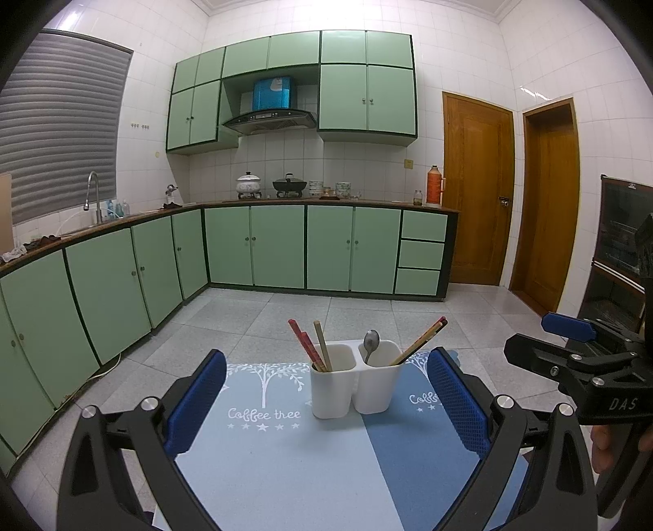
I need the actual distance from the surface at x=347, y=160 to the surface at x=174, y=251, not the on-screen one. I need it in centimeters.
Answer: The vector from the surface at x=347, y=160 to the surface at x=174, y=251 has a length of 171.1 cm.
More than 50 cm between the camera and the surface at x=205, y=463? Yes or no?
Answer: No.
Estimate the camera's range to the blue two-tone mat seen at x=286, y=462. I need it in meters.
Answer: In this image, the depth of the blue two-tone mat seen at x=286, y=462 is roughly 0.300 m.
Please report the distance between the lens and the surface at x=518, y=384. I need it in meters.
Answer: The surface at x=518, y=384 appears at a camera distance of 0.995 m.
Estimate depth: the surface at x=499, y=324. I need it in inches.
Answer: The depth of the surface at x=499, y=324 is 63.8 in.
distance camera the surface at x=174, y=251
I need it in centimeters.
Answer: The estimated depth of the surface at x=174, y=251 from the camera is 162.9 cm.
